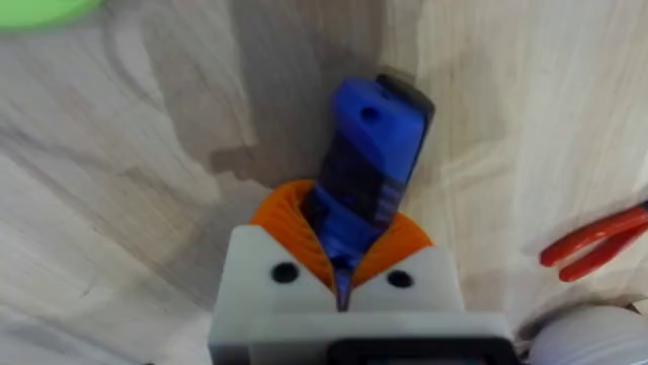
- Let me know the depth of the spot at pixel (88, 157). Report lengths in mm.
- 168 millimeters
- Work out how far the blue screwdriver near (367, 161) is from the camera's viewpoint. Report lengths in mm.
- 158 millimeters
- Between the spot at pixel (1, 191) and the spot at pixel (525, 307), which is further from where the shot was taken?
- The spot at pixel (525, 307)
- Next, the distance between the blue screwdriver near (367, 161) and the spot at pixel (21, 31). Report lengths in mm.
- 134 millimeters
- Which is nearer to us in this shot, the spot at pixel (68, 296) or the spot at pixel (229, 102)?
- The spot at pixel (229, 102)
- How far back from the lens is the spot at pixel (162, 25)? Report lengths in mm.
- 135 millimeters
- How far is the spot at pixel (21, 31) from me, looking through this camera? Report lengths in mm.
- 128 millimeters
- In three-dimensional space, how far apart are the spot at pixel (525, 307) and the spot at pixel (229, 102)? Report lengths in mm.
- 387 millimeters
